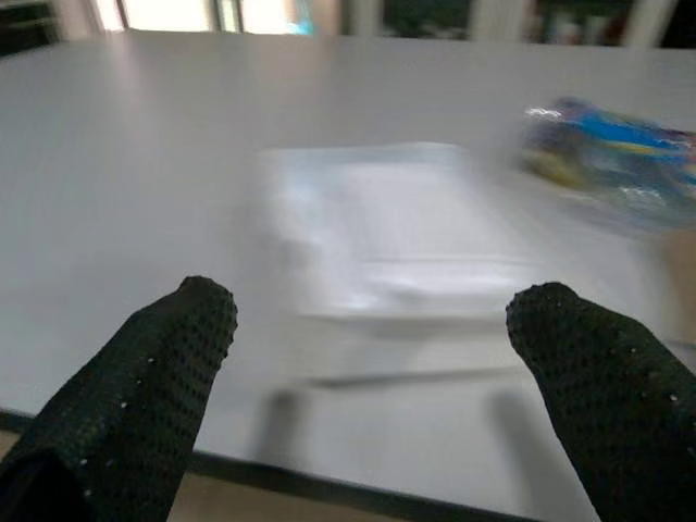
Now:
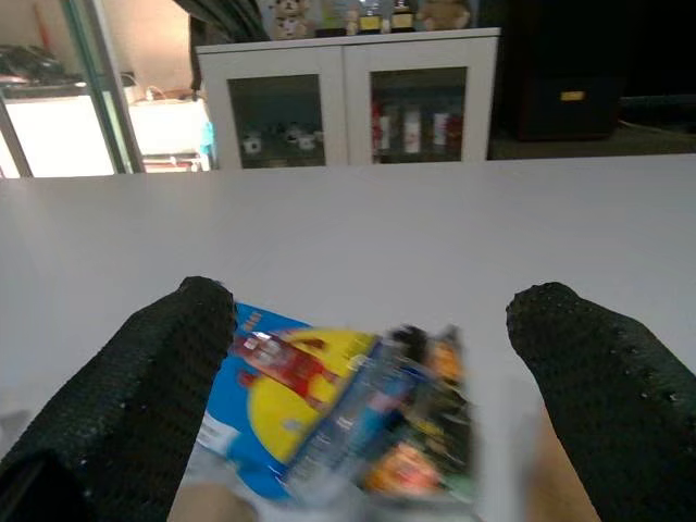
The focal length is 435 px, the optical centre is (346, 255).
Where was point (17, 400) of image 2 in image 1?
[483, 186]
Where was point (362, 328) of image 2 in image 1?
out of view
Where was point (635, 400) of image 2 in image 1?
on the gripper
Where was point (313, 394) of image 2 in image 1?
out of view
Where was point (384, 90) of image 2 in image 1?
out of view
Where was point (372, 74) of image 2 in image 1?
out of view
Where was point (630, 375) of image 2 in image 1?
on the gripper
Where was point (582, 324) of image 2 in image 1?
on the gripper
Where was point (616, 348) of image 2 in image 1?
on the gripper
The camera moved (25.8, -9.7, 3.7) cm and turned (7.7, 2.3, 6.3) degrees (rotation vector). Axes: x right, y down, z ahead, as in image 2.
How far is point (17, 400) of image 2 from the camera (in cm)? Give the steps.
Match in image 1: (483, 186)
Lens distortion: small
With the camera's turn undone = (483, 186) rotated by (-7.7, -2.3, -6.3) degrees = (457, 232)
Disparity in x = 457 - 17 = 440 px
Pixels from centre = 457 - 346 = 111 px
Depth = (focal length · move right - pixels from centre · move ahead) / disparity = (435 · 25.8 - 111 · 3.7) / 440 = (11223 - 410.7) / 440 = 10812.3 / 440 = 24.6 cm
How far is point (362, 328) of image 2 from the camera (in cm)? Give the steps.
Match in image 1: out of view, so can't triangulate
Depth by eye ≈ 28.8 cm
